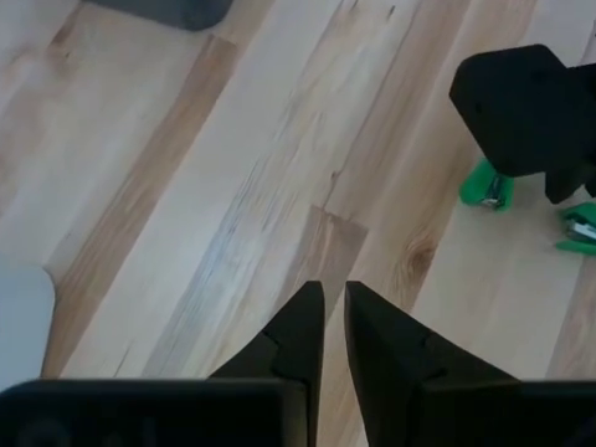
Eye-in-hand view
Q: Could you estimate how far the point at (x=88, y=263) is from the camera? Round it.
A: 25 cm
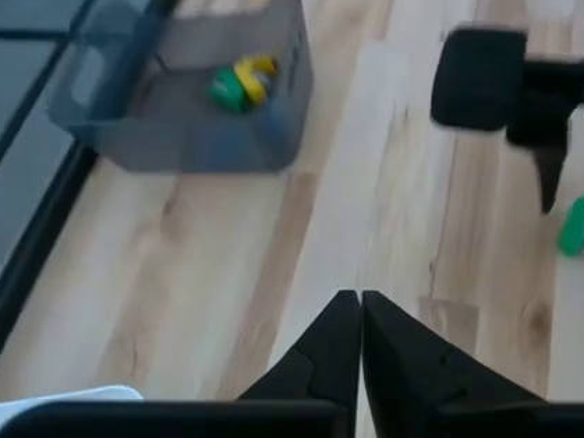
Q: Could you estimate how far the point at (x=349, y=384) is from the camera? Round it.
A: 6 cm
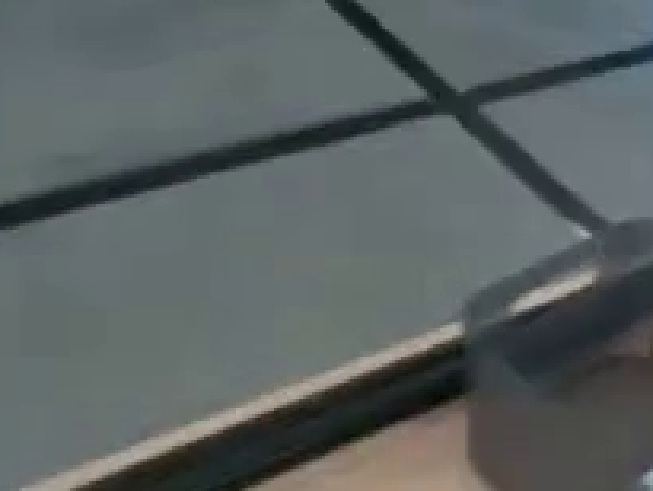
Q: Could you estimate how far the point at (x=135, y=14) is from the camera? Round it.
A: 267 cm
